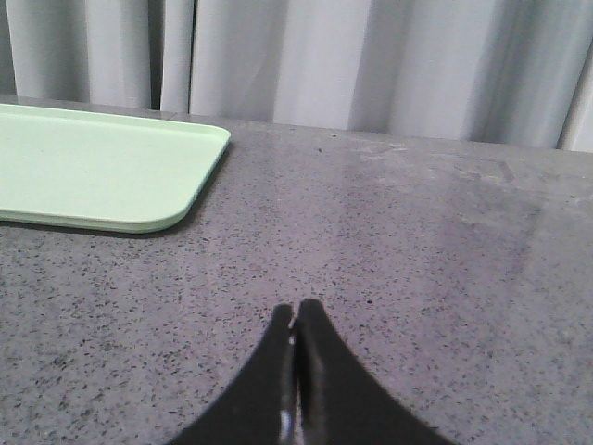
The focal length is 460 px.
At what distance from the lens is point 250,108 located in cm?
64.8

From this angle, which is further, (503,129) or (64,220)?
(503,129)

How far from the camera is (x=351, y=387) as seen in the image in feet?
0.246

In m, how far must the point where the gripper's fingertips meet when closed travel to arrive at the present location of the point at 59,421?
0.123

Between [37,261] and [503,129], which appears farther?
[503,129]

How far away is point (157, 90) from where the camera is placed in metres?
0.665

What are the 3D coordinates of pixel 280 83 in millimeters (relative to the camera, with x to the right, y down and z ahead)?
(-19, -176, 630)

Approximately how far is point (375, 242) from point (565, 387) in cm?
15.1

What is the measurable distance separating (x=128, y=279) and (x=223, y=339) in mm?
78

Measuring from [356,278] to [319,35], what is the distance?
40.9cm

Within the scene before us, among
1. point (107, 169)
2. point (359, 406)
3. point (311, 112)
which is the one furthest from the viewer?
point (311, 112)

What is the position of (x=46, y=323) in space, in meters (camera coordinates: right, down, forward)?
(-0.123, 0.055, 0.229)

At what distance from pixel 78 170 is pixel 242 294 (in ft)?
0.771

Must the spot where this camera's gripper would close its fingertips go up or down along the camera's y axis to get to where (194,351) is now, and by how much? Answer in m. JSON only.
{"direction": "down", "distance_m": 0.035}

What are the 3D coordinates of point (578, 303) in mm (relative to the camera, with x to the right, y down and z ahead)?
(180, 58, 291)

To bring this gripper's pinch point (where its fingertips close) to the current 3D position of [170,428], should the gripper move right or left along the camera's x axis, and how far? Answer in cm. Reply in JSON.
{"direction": "left", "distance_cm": 5.1}

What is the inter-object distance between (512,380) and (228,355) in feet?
0.452

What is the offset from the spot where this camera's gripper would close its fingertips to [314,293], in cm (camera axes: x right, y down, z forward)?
(0.9, 1.7, 15.6)

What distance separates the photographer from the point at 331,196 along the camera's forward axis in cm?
41.4

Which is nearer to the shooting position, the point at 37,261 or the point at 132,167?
the point at 37,261

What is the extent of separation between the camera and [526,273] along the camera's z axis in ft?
1.043

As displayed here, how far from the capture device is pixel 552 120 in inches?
25.09

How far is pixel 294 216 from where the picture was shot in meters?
0.369

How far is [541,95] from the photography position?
24.52 inches

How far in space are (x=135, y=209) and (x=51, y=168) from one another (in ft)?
0.399

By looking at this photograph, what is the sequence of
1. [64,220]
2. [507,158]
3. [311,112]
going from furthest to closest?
1. [311,112]
2. [507,158]
3. [64,220]

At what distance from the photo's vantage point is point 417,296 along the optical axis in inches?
11.04
